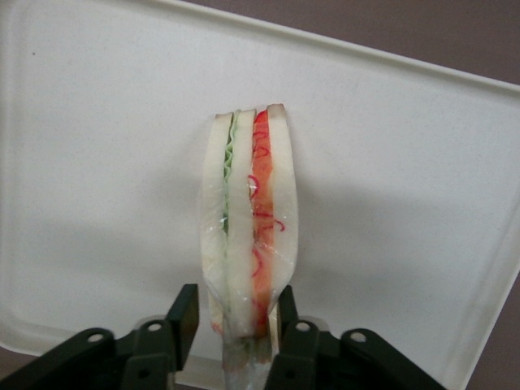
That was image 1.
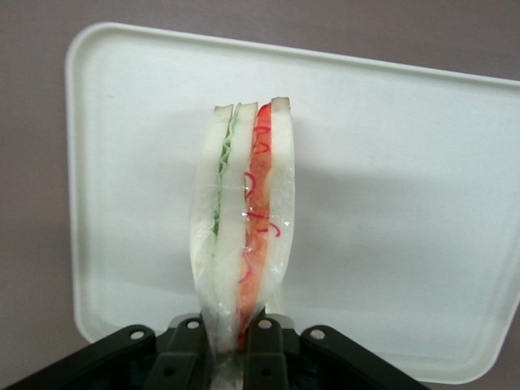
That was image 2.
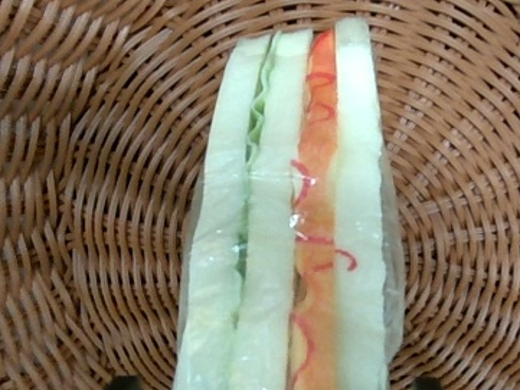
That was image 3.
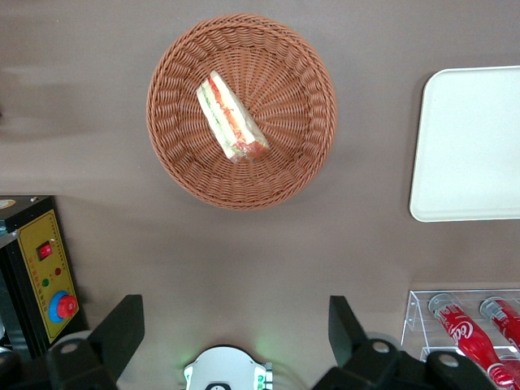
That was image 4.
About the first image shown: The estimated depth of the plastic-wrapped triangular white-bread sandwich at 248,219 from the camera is 148 mm.
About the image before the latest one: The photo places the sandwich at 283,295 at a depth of 133 mm.
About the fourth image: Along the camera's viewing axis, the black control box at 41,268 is 552 mm out.
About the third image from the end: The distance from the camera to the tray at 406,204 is 257 mm.
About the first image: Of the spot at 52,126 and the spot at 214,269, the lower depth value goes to the spot at 214,269.
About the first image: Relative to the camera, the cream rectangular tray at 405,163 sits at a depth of 216 mm.
